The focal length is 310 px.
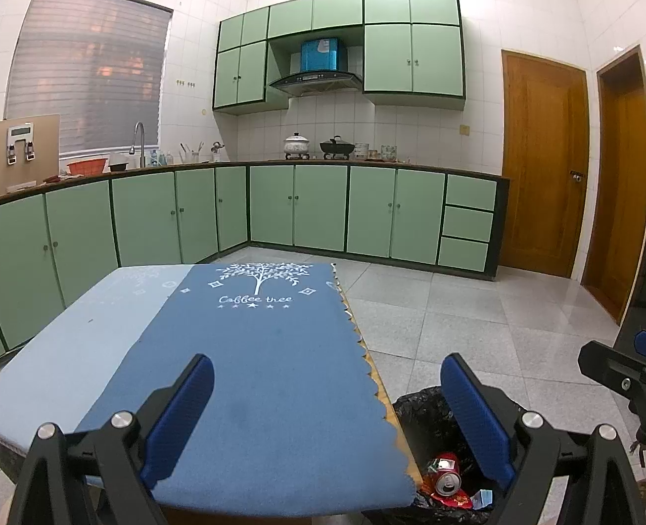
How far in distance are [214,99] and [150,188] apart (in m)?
1.550

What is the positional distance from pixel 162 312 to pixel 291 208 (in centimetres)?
214.1

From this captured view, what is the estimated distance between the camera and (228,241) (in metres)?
2.519

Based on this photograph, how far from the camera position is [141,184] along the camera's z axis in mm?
1584

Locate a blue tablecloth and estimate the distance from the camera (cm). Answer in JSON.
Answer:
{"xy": [247, 379], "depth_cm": 32.1}

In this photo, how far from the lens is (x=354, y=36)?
2.149 metres

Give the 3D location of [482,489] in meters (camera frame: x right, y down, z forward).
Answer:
(0.355, 0.499, 0.464)

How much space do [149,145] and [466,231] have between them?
8.446 ft

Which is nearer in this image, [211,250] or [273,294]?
[273,294]

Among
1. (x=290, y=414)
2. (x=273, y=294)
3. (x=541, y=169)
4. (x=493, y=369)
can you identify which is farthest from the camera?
(x=541, y=169)

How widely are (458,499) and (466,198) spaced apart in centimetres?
195.4

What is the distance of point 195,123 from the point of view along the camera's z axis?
8.279 ft

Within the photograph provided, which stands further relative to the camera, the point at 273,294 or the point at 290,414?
the point at 273,294

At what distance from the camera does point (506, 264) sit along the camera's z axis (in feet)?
8.027

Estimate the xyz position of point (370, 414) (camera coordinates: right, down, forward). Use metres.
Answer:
(0.047, 0.153, 0.277)

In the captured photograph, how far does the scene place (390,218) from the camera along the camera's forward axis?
224.0cm

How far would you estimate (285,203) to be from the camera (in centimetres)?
254.6

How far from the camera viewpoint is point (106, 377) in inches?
11.32
